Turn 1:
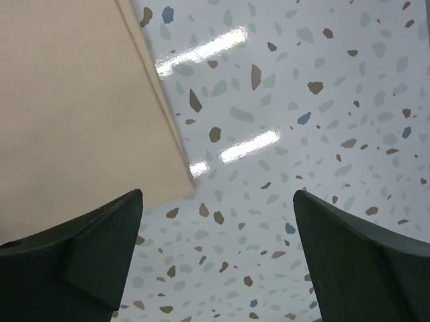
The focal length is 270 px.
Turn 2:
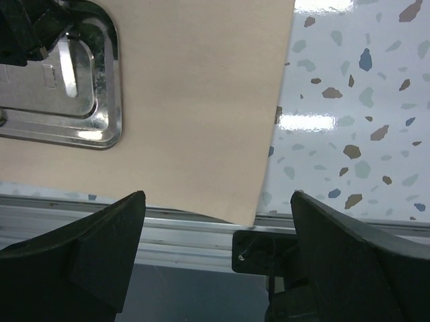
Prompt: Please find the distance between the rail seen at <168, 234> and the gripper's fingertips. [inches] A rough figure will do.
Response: 10 in

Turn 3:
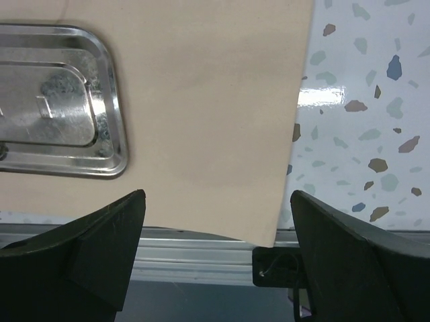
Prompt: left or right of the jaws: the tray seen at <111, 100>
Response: left

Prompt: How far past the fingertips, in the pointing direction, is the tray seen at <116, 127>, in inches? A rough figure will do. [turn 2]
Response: 6 in

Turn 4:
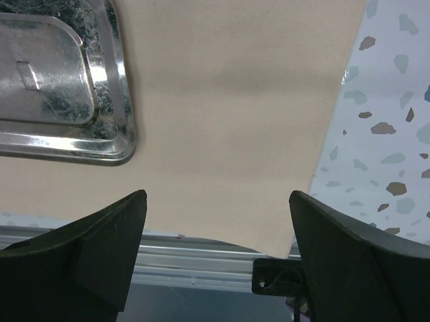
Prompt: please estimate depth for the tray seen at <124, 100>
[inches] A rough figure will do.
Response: 9 in

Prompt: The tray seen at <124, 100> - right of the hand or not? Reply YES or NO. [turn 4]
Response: NO

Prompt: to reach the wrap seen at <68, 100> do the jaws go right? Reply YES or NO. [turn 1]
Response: NO

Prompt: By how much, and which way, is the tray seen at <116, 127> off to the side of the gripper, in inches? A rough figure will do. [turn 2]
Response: left 5 in

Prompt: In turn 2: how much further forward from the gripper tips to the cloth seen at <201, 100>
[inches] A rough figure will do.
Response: 7 in

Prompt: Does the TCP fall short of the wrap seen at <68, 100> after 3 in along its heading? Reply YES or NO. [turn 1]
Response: YES

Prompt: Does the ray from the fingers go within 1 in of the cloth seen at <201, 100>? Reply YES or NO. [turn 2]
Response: NO

